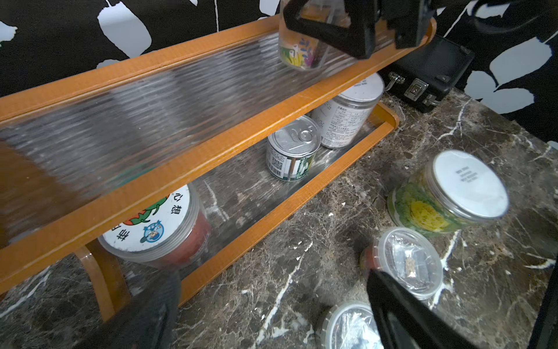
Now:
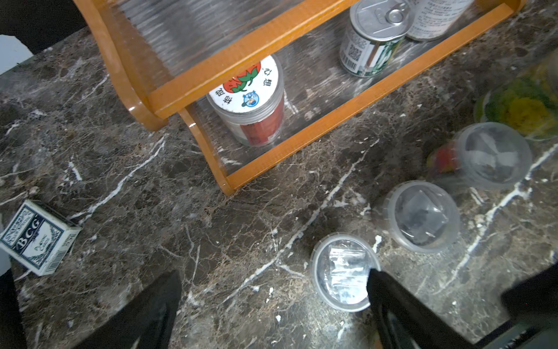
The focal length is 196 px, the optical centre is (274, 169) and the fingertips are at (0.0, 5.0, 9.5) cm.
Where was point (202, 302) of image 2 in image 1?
out of view
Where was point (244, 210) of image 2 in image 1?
out of view
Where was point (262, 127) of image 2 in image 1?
[175, 255]
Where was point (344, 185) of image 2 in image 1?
[282, 304]
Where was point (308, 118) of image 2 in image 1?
[239, 225]
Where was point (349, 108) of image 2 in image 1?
[278, 213]
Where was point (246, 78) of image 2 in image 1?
[152, 206]
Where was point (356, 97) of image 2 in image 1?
[285, 202]
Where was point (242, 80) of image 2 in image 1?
[146, 209]
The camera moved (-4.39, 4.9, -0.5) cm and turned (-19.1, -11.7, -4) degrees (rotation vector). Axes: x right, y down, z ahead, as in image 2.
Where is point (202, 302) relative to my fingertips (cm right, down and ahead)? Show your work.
Match in image 1: out of view, so can't triangulate
Depth by eye ≈ 25.8 cm
Right of the camera ≈ -9.5 cm
Down from the camera ≈ 16.4 cm
From the fingertips = (right, down, depth) - fingertips = (-9.5, 16.4, 25.8) - (0.0, 5.0, 9.5) = (-9.5, 11.4, 16.3) cm
If I closed now, would that point be between the fingertips? no
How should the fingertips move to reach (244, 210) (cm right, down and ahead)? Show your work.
Match in image 1: out of view, so can't triangulate
Depth by eye ≈ 27.8 cm
Right of the camera ≈ -4.2 cm
Down from the camera ≈ 5.5 cm
From the fingertips = (right, down, depth) - fingertips = (-4.2, 5.5, 27.8) - (0.0, 5.0, 9.5) = (-4.2, 0.5, 18.3) cm
If I closed now, would that point be between the fingertips? no
